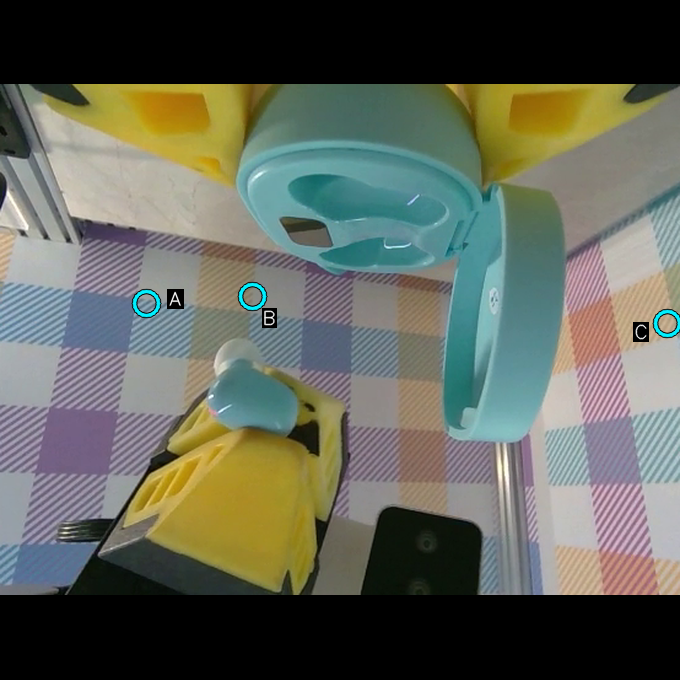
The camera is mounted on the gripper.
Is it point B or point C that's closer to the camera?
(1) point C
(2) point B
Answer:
1
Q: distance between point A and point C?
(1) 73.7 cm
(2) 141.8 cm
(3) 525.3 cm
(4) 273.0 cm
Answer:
1
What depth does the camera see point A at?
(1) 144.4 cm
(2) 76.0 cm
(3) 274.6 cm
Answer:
2
